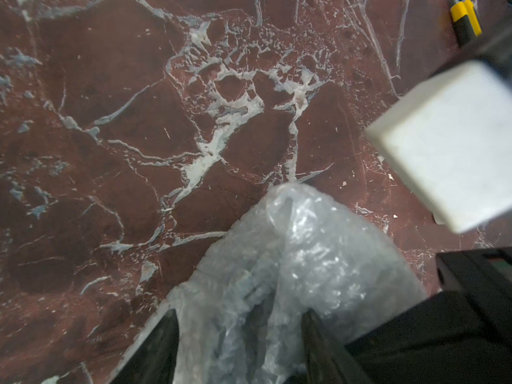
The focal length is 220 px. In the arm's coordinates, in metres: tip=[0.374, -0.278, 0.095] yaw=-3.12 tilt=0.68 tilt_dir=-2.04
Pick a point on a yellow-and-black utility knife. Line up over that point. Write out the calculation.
Yellow-and-black utility knife: at (467, 29)
Spot straight below the gripper: (203, 276)
Error right in the picture ≈ 0.345 m
Error up in the picture ≈ 0.276 m
Picture right, in the arm's axes = (cos(yaw), sin(yaw)) = (cos(-3.12), sin(-3.12)) = (-1.000, -0.022)
Picture up, in the arm's axes = (-sin(yaw), cos(yaw)) = (0.022, -1.000)
Move = error right × picture right + error up × picture up = 0.345 × (-1.000, -0.022) + 0.276 × (0.022, -1.000) = (-0.339, -0.284) m
Target = tip + move = (0.374, -0.278) + (-0.339, -0.284) = (0.035, -0.562) m
Length of the move = √((-0.339)² + (-0.284)²) = 0.442 m
Already lined up (within 0.02 m)? 0.442 ≥ 0.02, so no
